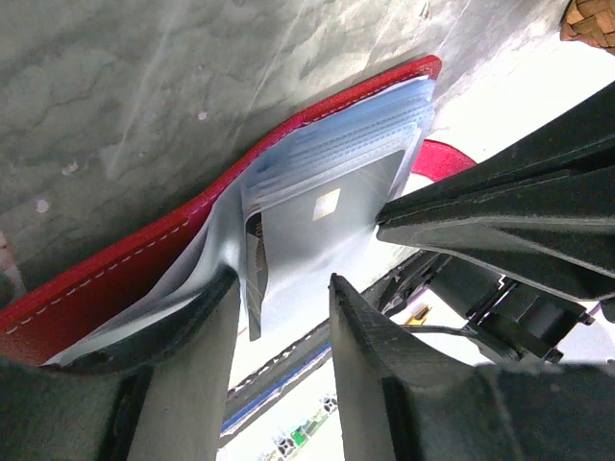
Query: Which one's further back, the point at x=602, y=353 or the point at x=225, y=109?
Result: the point at x=602, y=353
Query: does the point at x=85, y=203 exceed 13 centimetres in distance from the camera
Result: no
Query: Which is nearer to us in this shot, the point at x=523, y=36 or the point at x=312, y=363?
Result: the point at x=523, y=36
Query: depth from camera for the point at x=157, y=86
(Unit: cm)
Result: approx. 7.7 centimetres
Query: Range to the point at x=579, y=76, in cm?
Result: approx. 36.5 centimetres
